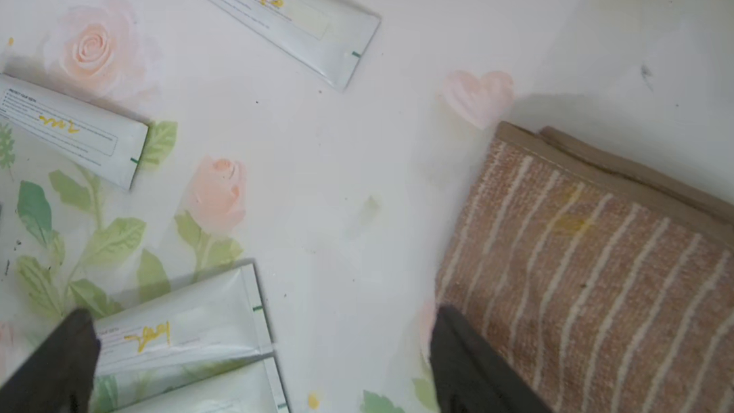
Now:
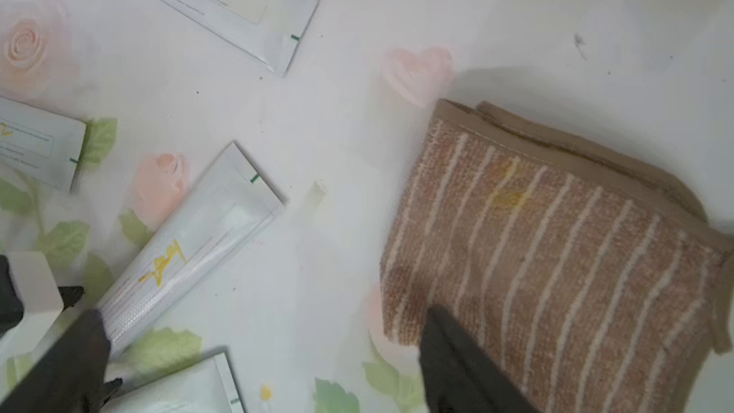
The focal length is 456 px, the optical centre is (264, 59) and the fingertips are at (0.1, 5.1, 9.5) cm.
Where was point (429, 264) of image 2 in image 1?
[486, 284]
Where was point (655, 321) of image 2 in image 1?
[724, 359]
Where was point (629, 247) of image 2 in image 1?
[697, 281]
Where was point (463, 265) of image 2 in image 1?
[521, 287]
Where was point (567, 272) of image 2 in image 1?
[631, 302]
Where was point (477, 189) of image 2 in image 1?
[538, 212]
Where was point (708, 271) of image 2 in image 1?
out of view
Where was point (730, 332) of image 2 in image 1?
out of view
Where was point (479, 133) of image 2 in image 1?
[544, 157]
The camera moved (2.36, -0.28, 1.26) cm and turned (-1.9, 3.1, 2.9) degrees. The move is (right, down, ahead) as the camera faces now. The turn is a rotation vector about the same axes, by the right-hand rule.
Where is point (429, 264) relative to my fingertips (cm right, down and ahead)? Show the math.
Same point in image 1: (486, 284)
Lens distortion: small
Without the rotation = (486, 284) rotated by (1.9, -3.1, -2.9) degrees = (463, 250)
Parallax in x = 463 - 429 = 34 px
Pixels from centre = 463 - 264 = 199 px
Depth = (focal length × move right - pixels from centre × move ahead) / parallax = (456 × 2.36 - 199 × 1.26) / 34 = (1076.16 - 250.74) / 34 = 825.42 / 34 = 24.3 cm
Right of the camera ≈ 8.9 cm
Down from the camera ≈ 10.2 cm
Offset = (right, down, depth) - fingertips = (8.9, 10.2, 24.3) - (0.1, 5.1, 9.5) = (8.8, 5.1, 14.8) cm
Between the fingers? no
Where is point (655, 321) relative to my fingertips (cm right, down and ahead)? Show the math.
Same point in image 1: (724, 359)
Lens distortion: small
Without the rotation = (724, 359) rotated by (1.9, -3.1, -2.9) degrees = (682, 302)
Parallax in x = 682 - 655 = 27 px
Pixels from centre = 682 - 264 = 418 px
Depth = (focal length × move right - pixels from centre × move ahead) / parallax = (456 × 2.36 - 418 × 1.26) / 27 = (1076.16 - 526.68) / 27 = 549.48 / 27 = 20.4 cm
Right of the camera ≈ 17.6 cm
Down from the camera ≈ 10.9 cm
Offset = (right, down, depth) - fingertips = (17.6, 10.9, 20.4) - (0.1, 5.1, 9.5) = (17.5, 5.8, 10.9) cm
Between the fingers? no
